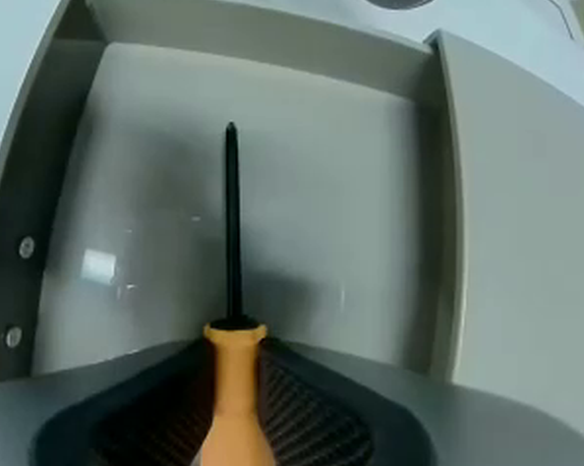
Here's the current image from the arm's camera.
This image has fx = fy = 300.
1. From this vantage point, how far off is the screwdriver at 236,425?
A. 37.1 centimeters
B. 10.7 centimeters
C. 19.9 centimeters
B
2. What distance separates the dull beige plastic container at 459,211 from the camera?
A. 6.1 centimeters
B. 9.3 centimeters
B
3. Tell me how far it is between the point at 183,122 and the point at 246,360.
A. 5.7 centimeters
B. 9.6 centimeters
C. 16.1 centimeters
B
4. For this image, determine the depth of the point at 183,122.
A. 22.0 centimeters
B. 11.0 centimeters
C. 5.5 centimeters
B
5. From the camera, how far is the point at 305,370?
A. 2.3 centimeters
B. 17.3 centimeters
C. 8.8 centimeters
D. 4.5 centimeters
C
6. How much distance separates the camera from the point at 63,113?
A. 15.4 centimeters
B. 8.5 centimeters
B
7. The point at 191,242: less than 5 centimeters from camera?
A. No
B. Yes
A
